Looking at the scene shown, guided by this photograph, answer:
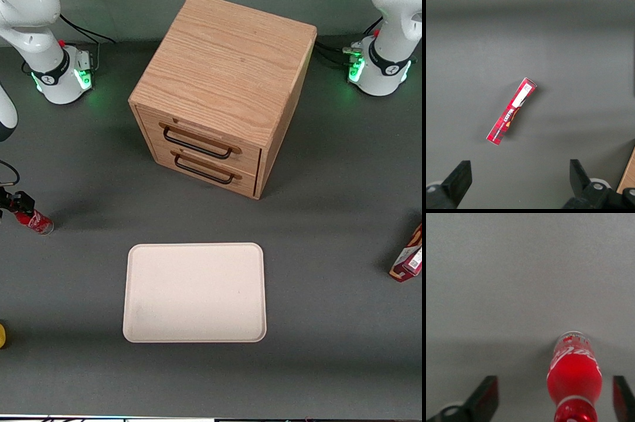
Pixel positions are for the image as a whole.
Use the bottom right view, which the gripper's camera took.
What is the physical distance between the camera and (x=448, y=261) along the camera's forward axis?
33.0cm

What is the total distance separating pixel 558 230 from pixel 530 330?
14.2cm

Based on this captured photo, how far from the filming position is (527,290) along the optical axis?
0.317m

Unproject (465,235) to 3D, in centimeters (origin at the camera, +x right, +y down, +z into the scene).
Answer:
(-8.7, -11.2, 32.1)

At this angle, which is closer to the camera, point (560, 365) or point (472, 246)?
point (560, 365)

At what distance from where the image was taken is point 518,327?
327mm

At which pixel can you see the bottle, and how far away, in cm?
(575, 390), 17.3 cm

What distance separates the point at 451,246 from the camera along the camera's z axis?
0.326 meters

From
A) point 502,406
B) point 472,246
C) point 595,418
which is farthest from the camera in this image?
point 502,406

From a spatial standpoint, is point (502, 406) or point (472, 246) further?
point (502, 406)

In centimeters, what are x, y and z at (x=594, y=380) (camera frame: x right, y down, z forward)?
(5.4, 5.3, 19.1)

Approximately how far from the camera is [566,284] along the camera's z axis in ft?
1.009

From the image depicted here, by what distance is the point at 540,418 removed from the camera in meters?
0.340

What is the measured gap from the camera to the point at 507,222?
30.9 centimetres

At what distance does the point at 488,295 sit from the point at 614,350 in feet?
0.630

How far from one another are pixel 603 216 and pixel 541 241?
0.293 feet

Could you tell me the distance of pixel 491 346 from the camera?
1.105 ft

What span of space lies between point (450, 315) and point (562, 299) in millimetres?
158
